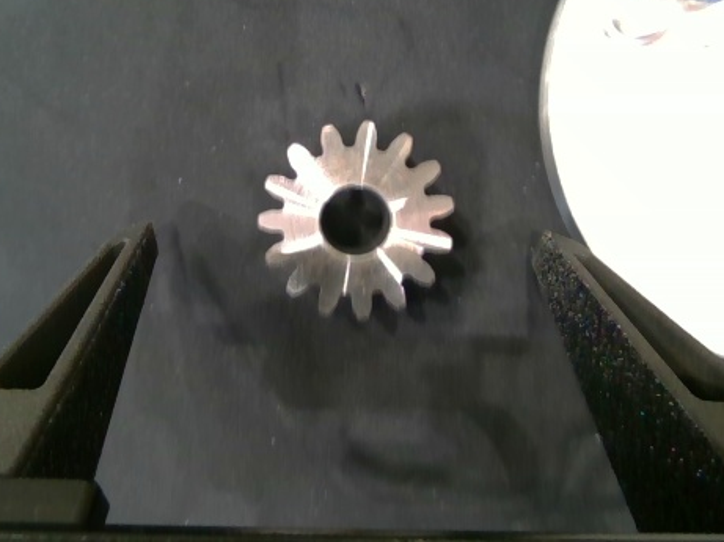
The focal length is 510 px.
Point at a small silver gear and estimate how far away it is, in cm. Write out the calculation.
Pixel: (360, 175)
Edge pixels: (327, 125), (377, 291)
Size in the image = √((377 - 327)² + (291 - 125)²) = 173 px
Physical size ≈ 4.1 cm
Depth = focal length × physical size / size in the image = 510 × 4.1 / 173 = 12.1 cm
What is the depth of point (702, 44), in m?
0.116
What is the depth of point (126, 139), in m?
0.134
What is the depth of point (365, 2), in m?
0.125
